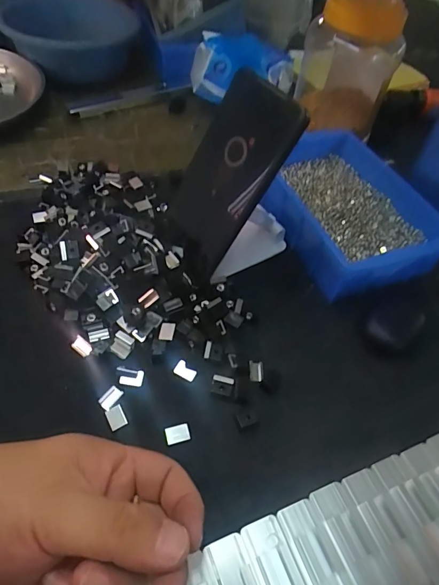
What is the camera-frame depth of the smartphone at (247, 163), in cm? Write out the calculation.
Edge pixels: (293, 99), (186, 268)
True size parallel to the image plane ≈ 16.3 cm
Size in pixels = √((293 - 186)² + (268 - 99)²) = 200 px
Focal length ≈ 400 px
Depth = focal length × true size / size in pixels = 400 × 16.3 / 200 = 32.6 cm
